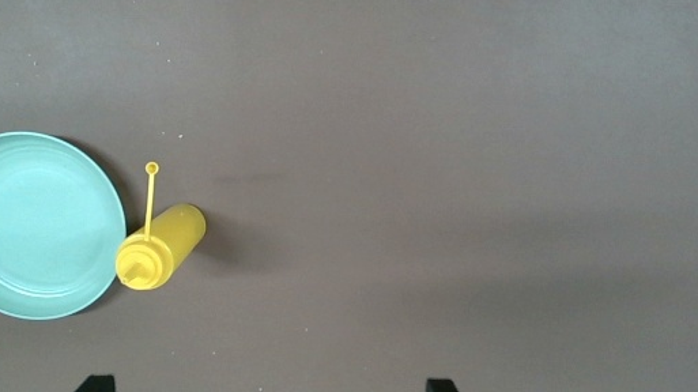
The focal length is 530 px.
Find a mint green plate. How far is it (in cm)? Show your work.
Pixel: (27, 213)
Endpoints: (6, 313), (49, 137)
Span in the image = sqrt((49 - 6)**2 + (313 - 137)**2) = 181 px
Physical span ~ 19.6 cm
Depth = focal length * physical span / span in the image = 530 * 19.6 / 181 = 57.4 cm
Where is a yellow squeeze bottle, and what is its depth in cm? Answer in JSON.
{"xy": [151, 253], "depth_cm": 41.4}
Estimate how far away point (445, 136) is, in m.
0.54
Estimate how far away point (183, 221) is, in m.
0.49
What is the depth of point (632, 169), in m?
0.55
